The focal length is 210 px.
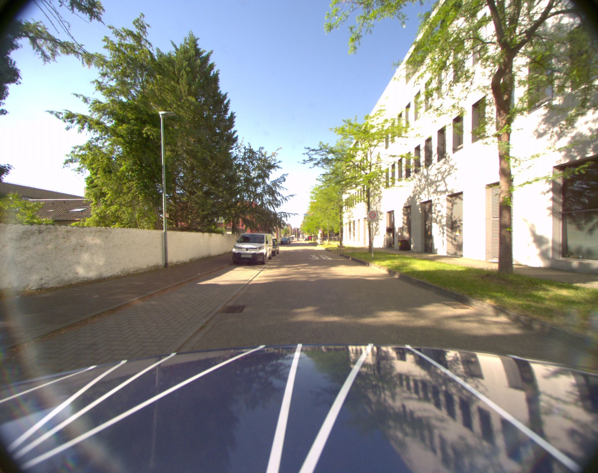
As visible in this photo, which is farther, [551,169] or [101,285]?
[551,169]

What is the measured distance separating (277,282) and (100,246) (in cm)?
591

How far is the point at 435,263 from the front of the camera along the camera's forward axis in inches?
464

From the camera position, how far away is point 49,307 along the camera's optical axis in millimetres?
4660

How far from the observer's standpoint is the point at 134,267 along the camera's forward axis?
319 inches

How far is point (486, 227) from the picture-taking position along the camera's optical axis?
11.6m

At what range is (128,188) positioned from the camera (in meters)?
14.1

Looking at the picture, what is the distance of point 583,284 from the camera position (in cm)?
641

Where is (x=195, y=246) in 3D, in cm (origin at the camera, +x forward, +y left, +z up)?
(1279, 640, -44)

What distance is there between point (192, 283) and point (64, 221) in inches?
887

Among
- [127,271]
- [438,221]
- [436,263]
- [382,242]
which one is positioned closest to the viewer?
[127,271]

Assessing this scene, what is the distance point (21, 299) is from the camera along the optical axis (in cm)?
506

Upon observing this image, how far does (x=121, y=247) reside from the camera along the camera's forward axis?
7529 mm

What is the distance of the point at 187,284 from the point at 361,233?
30208 millimetres

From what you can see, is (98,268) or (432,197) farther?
(432,197)

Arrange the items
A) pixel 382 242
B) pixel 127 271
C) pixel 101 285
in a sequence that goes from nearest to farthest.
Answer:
pixel 101 285
pixel 127 271
pixel 382 242

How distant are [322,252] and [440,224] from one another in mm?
10932

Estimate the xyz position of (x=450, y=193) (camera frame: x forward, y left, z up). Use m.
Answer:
(14.22, -10.19, 3.04)

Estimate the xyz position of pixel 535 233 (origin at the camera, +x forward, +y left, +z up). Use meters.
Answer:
(9.21, -10.31, 0.25)

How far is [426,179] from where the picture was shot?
16.9 meters

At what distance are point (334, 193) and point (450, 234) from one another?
15122 millimetres

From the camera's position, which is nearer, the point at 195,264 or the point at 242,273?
the point at 242,273

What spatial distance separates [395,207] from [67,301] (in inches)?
933
